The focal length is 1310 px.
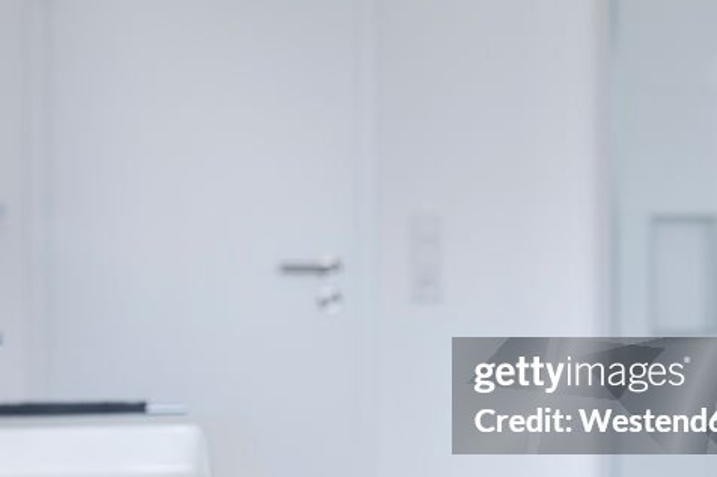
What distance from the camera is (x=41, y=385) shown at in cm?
311

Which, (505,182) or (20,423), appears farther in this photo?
(505,182)

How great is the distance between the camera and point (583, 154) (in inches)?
128

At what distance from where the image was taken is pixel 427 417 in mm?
3185

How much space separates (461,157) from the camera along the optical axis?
3.20 m

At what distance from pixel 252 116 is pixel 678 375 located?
1.14m

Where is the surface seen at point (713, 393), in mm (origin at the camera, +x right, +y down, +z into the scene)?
(695, 304, 2618)

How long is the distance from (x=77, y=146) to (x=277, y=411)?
793 millimetres

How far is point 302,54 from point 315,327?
65cm

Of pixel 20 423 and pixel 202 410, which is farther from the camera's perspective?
pixel 202 410

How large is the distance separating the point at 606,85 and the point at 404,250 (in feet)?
2.05

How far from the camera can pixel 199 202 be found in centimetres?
312

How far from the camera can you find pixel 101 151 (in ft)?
10.2

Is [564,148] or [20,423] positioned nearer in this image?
[20,423]

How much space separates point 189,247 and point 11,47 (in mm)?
635

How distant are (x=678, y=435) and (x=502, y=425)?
62 cm

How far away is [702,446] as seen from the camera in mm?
2650

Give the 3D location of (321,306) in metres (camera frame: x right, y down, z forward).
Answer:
(-0.09, 0.16, 3.13)

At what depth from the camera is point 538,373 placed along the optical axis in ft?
10.9

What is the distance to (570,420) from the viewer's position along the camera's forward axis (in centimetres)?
326

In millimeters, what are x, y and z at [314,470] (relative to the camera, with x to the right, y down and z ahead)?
(-107, 554, 3145)
